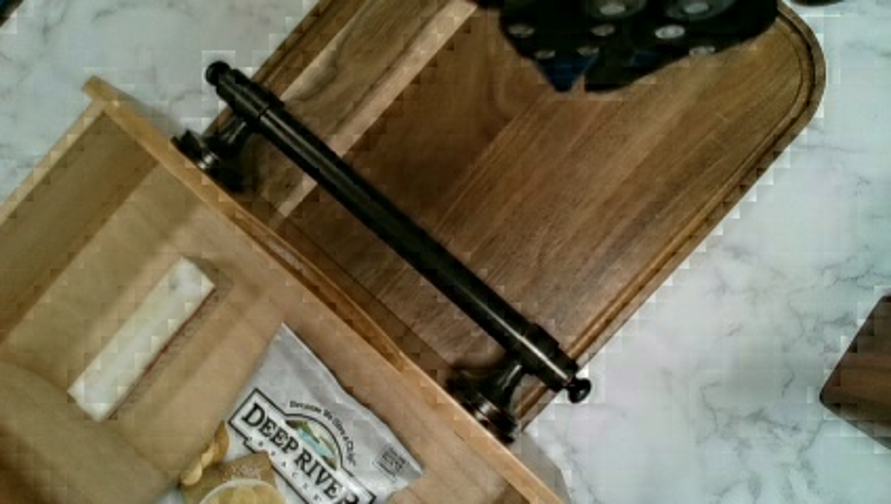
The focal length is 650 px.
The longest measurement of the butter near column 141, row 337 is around 4.7 inches.
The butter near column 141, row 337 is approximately 1.2 inches in width.
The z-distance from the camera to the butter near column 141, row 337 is 16.5 inches.
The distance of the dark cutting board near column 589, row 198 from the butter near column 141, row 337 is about 12.1 inches.
